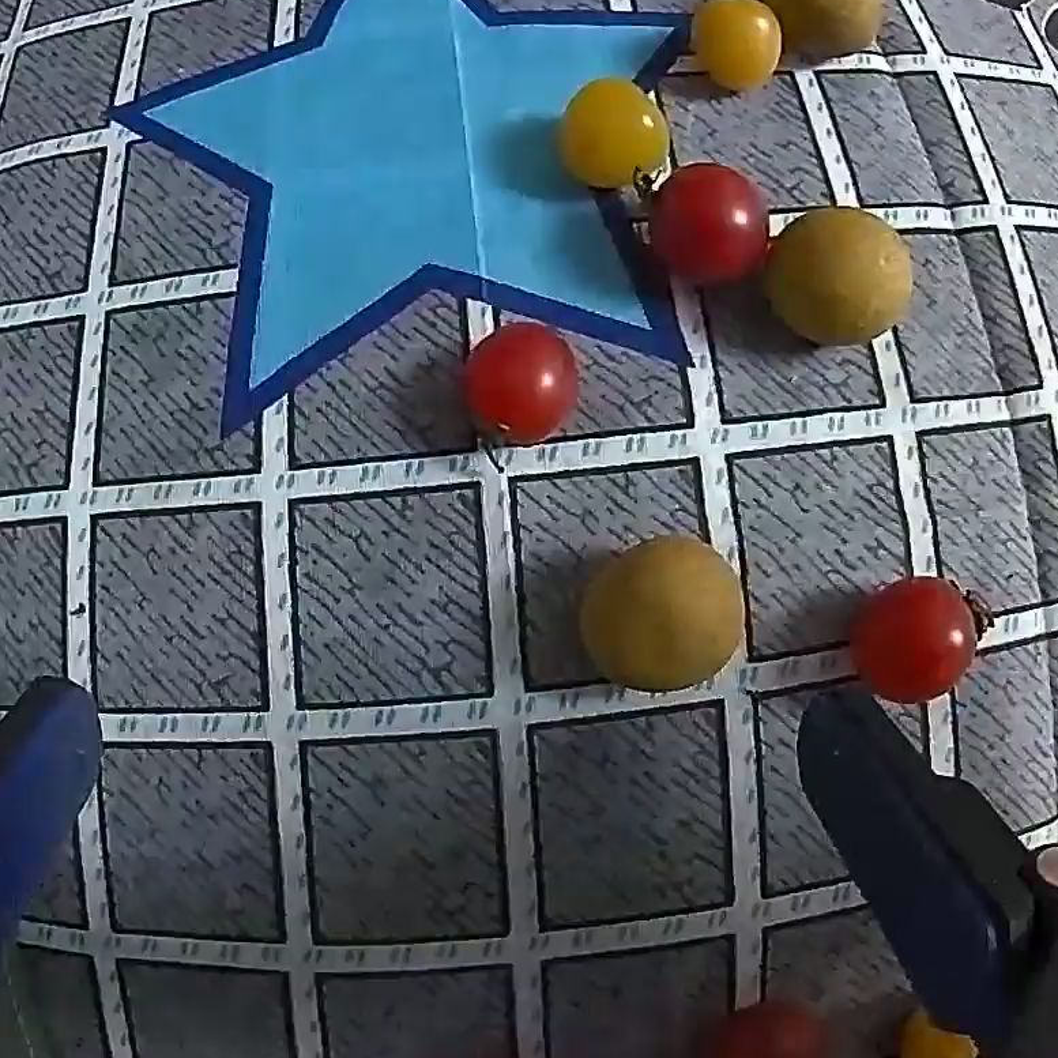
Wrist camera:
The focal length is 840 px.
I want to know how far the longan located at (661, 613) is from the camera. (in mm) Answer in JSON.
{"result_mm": 120}
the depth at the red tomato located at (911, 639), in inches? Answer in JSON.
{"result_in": 4.6}
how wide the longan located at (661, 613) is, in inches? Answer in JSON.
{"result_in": 1.0}
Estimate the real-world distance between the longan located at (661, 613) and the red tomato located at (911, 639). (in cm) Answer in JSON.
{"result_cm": 4.4}
